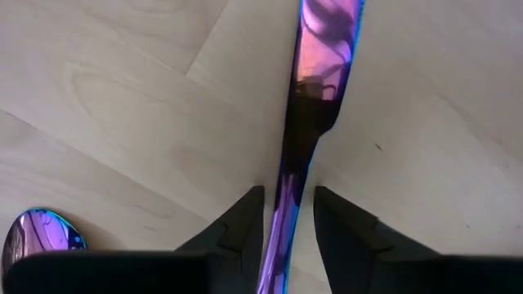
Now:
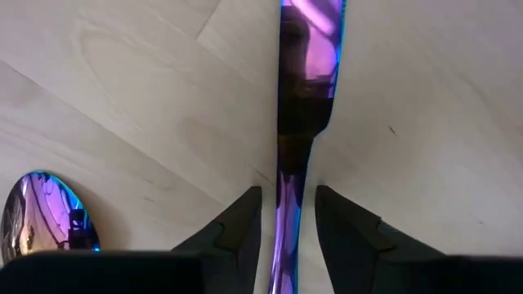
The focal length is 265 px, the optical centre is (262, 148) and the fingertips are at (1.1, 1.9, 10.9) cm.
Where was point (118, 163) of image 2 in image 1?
[114, 195]
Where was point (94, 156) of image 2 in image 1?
[90, 189]
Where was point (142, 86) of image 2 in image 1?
[134, 120]
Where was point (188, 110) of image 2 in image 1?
[179, 139]
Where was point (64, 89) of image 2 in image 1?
[59, 129]
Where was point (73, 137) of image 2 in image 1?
[69, 173]
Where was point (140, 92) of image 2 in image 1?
[133, 126]
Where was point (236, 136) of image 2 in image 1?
[228, 160]
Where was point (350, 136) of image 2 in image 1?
[341, 153]
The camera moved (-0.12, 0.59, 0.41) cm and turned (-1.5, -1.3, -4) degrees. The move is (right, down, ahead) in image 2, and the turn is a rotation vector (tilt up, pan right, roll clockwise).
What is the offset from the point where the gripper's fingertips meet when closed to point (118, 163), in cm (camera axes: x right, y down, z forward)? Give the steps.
Match in image 1: (114, 195)
Lens distortion: small
With the camera's turn undone = (114, 195) rotated by (1.5, 1.3, 4) degrees = (120, 177)
Disparity in y = 177 - 163 = 14 px
Pixels from centre = 177 - 148 = 29 px
Depth = (focal length × move down - pixels from centre × move ahead) / disparity = (265 × 0.59 - 29 × 0.41) / 14 = (156.35 - 11.89) / 14 = 144.46 / 14 = 10.3 cm
Right of the camera = (x - centre x) × depth / focal length = (118 - 262) × 10.3 / 265 = -5.6 cm
Down from the camera = (y - centre y) × depth / focal length = (163 - 148) × 10.3 / 265 = 0.6 cm
Offset = (right, down, depth) - fingertips = (-5.6, 0.6, 10.3) - (1.1, 1.9, 10.9) = (-6.7, -1.3, -0.6) cm
Between the fingers? no
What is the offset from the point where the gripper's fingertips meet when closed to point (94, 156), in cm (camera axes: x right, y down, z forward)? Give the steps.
Match in image 1: (90, 189)
Lens distortion: small
With the camera's turn undone = (90, 189) rotated by (1.5, 1.3, 4) degrees = (97, 170)
Disparity in y = 170 - 156 = 14 px
Pixels from centre = 170 - 148 = 22 px
Depth = (focal length × move down - pixels from centre × move ahead) / disparity = (265 × 0.59 - 22 × 0.41) / 14 = (156.35 - 9.02) / 14 = 147.33 / 14 = 10.5 cm
Right of the camera = (x - centre x) × depth / focal length = (94 - 262) × 10.5 / 265 = -6.7 cm
Down from the camera = (y - centre y) × depth / focal length = (156 - 148) × 10.5 / 265 = 0.3 cm
Offset = (right, down, depth) - fingertips = (-6.7, 0.3, 10.5) - (1.1, 1.9, 10.9) = (-7.8, -1.6, -0.4) cm
Between the fingers? no
